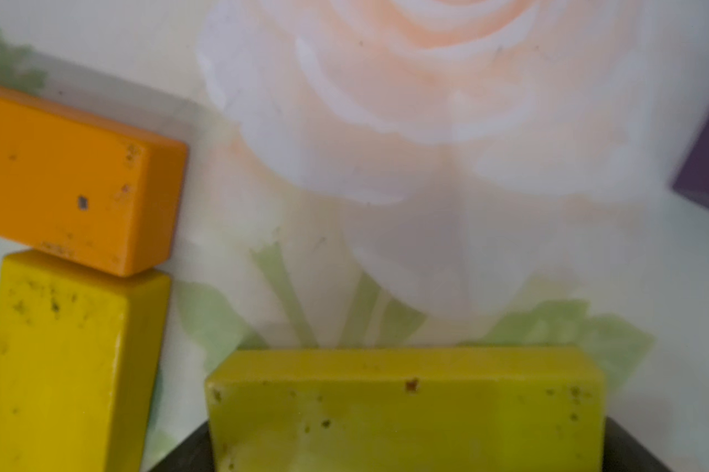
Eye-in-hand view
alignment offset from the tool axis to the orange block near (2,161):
9cm to the left and 6cm up
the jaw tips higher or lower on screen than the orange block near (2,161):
lower
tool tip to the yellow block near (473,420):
2cm
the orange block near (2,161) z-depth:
8cm
